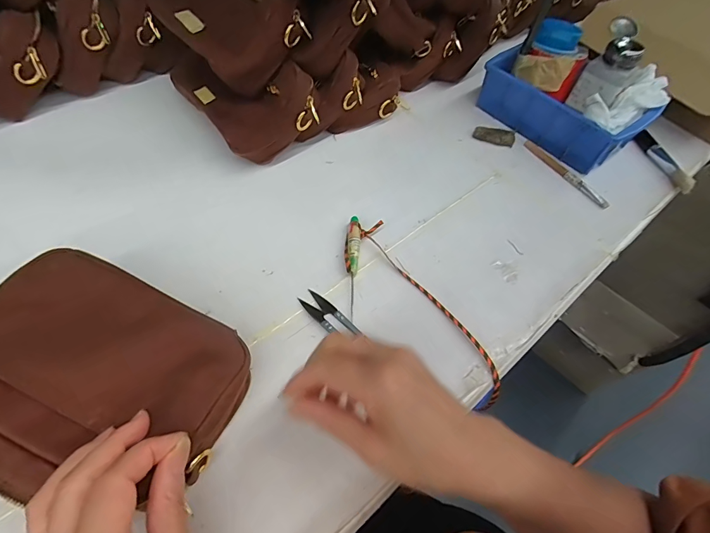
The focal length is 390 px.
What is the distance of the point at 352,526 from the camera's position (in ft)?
0.88

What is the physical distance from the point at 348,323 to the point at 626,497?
24.3cm

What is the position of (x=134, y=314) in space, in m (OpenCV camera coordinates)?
(-0.154, 0.034, 0.275)

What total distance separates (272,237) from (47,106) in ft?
1.16

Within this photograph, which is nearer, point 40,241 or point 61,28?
point 40,241

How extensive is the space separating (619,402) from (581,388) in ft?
0.33

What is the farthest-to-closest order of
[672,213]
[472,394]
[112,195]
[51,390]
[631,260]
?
[631,260] > [672,213] > [112,195] > [472,394] > [51,390]

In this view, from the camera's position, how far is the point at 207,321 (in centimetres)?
28.4

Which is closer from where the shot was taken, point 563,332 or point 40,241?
point 40,241

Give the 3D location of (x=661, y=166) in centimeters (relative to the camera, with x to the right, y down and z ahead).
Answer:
(39.8, -12.9, 51.0)

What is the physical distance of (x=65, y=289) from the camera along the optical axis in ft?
0.93

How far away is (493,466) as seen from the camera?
0.745 ft

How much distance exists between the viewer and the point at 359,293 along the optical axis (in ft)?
1.23

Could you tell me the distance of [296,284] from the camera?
38.0 centimetres

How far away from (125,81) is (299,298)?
1.359ft

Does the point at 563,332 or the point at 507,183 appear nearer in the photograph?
the point at 507,183

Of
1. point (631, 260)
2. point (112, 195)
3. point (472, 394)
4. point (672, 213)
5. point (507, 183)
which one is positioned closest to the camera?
point (472, 394)

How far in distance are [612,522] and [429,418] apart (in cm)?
16.0

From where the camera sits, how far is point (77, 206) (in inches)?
16.44

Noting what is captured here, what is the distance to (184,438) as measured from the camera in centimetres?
23.4

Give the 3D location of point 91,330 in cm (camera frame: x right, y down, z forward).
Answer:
(-17.8, 4.3, 26.6)

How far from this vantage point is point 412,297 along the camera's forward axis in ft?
1.23

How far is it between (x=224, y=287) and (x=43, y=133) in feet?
1.10
